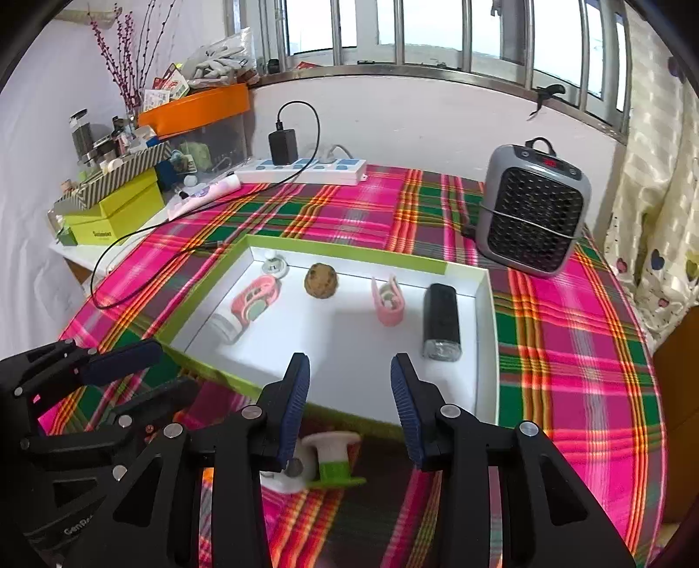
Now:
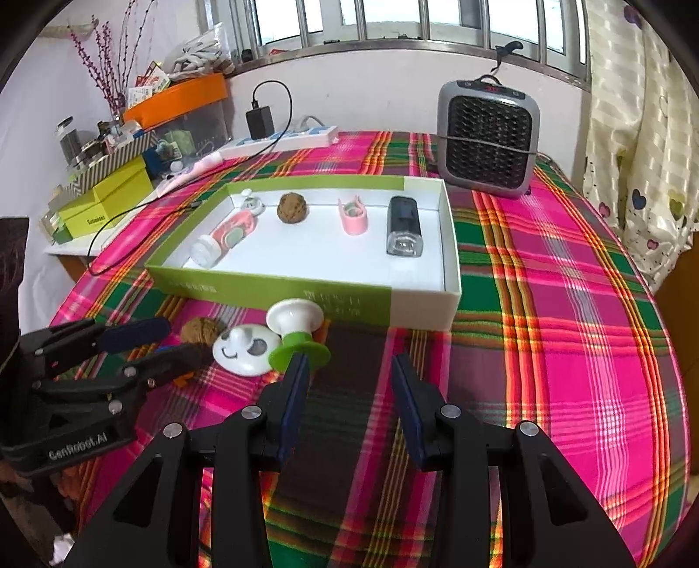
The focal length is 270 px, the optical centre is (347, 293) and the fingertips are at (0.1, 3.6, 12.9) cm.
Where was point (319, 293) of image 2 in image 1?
[358, 422]
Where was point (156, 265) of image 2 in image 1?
[169, 343]
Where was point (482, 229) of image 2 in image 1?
[516, 323]
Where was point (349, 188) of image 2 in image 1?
[385, 264]
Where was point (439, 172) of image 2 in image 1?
[478, 244]
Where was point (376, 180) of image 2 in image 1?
[414, 260]
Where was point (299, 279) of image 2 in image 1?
[339, 412]
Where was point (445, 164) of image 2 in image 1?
[486, 239]
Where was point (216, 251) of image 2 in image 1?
[236, 328]
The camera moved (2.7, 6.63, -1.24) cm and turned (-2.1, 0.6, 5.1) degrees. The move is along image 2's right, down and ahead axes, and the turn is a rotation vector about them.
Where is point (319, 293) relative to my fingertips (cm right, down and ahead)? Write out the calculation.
Match in image 1: (358, 422)
Lens distortion: too large to triangulate
Estimated depth ≈ 15.3 cm
Right of the camera = (x - centre x) * depth / focal length = (319 - 347) * 15.3 / 270 = -1.6 cm
Down from the camera = (y - centre y) * depth / focal length = (293 - 293) * 15.3 / 270 = 0.0 cm
From the fingertips = (right, down, depth) - fingertips = (-1.6, 0.0, 15.3) - (0.1, 3.6, 12.9) = (-1.7, -3.6, 2.4) cm
Between the fingers? no
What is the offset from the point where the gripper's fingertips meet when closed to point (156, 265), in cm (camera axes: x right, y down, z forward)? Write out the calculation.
Match in image 1: (169, 343)
Lens distortion: too large to triangulate
Estimated depth ≈ 17.7 cm
Right of the camera ≈ -15.5 cm
Down from the camera ≈ -2.3 cm
From the fingertips = (right, down, depth) - fingertips = (-15.5, -2.3, 17.7) - (0.1, 3.6, 12.9) = (-15.6, -5.9, 4.8) cm
Between the fingers? no
